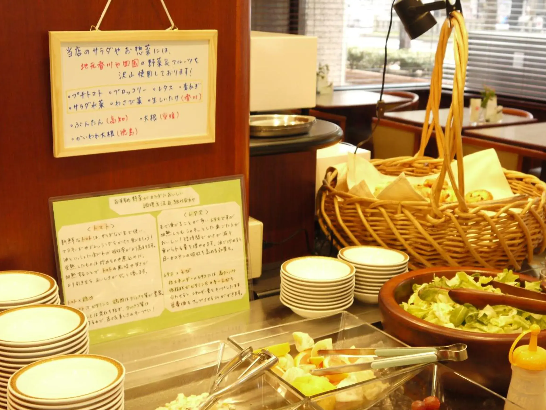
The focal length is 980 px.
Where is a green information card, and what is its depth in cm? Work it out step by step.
Location: (153, 256)
Opposite edges: (59, 269), (246, 242)
Size in the image = √((246 − 59)² + (269 − 242)²) = 189 px
Actual size ≈ 34.4 cm
Distance = focal length × actual size ÷ size in the image = 980 × 34.4 ÷ 189 = 178.4 cm
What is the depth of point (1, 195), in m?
1.655
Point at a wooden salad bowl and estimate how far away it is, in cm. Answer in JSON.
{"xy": [478, 343], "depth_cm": 165.2}
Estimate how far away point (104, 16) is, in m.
1.662
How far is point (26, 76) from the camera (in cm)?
162.6
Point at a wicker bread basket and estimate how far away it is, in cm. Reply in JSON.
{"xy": [437, 219], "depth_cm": 200.0}
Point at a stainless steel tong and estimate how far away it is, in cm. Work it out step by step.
Location: (392, 357)
Opposite edges: (311, 372), (466, 351)
Size in the image = √((466 − 311)² + (372 − 351)²) = 156 px
Actual size ≈ 25.8 cm
Distance = focal length × actual size ÷ size in the image = 980 × 25.8 ÷ 156 = 162.1 cm
